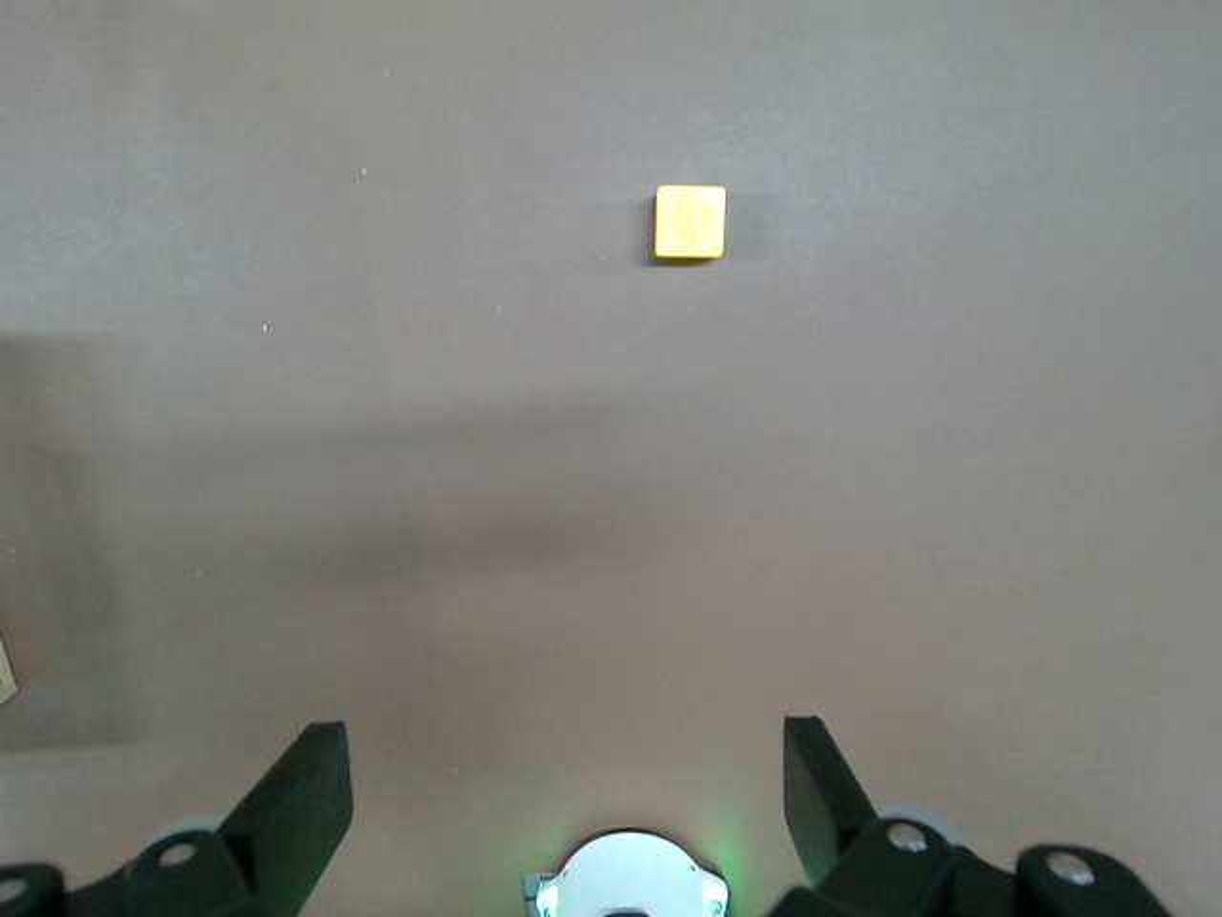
The true width of the block seen at x=692, y=220 is 2.1 inches.
The range from the camera to the block seen at x=692, y=220 is 21.3 inches.
